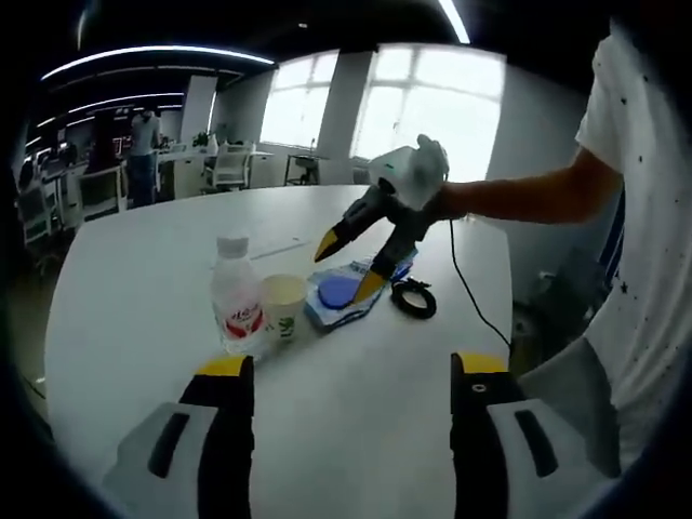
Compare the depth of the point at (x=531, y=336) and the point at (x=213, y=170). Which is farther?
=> the point at (x=213, y=170)
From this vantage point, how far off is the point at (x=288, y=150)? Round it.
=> 3.5 metres
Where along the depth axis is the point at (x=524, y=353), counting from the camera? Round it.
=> 1.4 metres
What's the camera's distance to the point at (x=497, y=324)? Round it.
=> 0.4 metres
